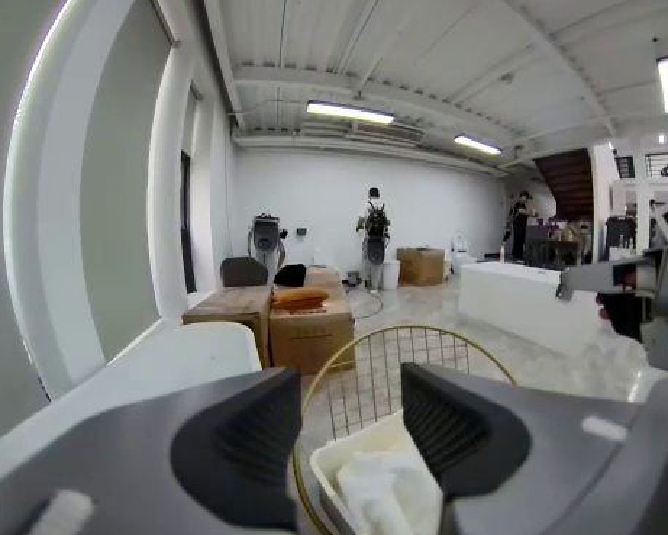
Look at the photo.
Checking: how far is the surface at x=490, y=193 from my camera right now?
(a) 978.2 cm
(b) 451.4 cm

(b) 451.4 cm

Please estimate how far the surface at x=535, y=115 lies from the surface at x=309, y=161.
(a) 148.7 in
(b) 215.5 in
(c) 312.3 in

(a) 148.7 in

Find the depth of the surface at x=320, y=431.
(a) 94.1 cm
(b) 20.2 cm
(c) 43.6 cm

(a) 94.1 cm

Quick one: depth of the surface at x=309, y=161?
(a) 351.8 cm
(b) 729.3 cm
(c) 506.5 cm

(a) 351.8 cm

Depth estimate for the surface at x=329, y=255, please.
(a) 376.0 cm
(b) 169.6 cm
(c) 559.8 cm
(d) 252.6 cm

(a) 376.0 cm

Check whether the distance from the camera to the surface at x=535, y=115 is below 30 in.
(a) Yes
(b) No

(b) No

